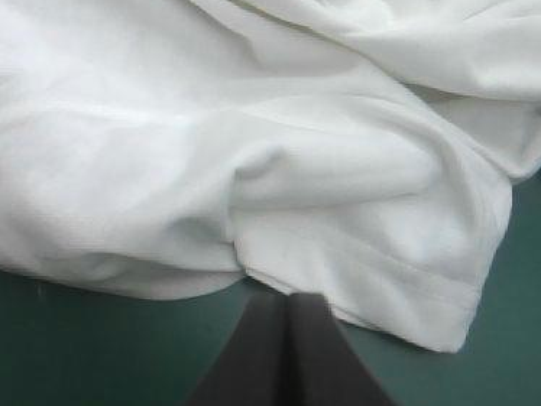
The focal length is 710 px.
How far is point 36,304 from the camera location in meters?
0.23

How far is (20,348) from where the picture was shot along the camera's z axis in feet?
0.75

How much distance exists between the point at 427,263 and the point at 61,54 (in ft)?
0.48

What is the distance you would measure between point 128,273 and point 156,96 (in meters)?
0.06

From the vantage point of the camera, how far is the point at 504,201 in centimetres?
25.4

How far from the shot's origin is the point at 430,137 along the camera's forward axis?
24.6cm

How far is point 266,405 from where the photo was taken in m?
0.08

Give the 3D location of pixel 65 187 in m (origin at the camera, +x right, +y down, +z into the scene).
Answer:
(-0.063, -0.005, 0.224)

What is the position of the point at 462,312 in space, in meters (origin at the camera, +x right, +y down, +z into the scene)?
(0.065, 0.037, 0.245)

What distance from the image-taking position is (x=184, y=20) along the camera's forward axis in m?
0.26

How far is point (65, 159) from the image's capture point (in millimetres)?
229

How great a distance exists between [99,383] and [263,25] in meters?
0.13

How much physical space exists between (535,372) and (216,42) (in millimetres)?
159

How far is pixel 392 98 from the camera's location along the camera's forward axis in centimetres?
25.5

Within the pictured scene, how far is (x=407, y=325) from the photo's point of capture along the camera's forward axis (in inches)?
9.52

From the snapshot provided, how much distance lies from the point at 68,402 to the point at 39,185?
6.7 centimetres

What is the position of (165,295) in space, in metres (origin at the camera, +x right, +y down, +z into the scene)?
(-0.034, 0.030, 0.236)

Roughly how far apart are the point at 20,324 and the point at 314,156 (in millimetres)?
107
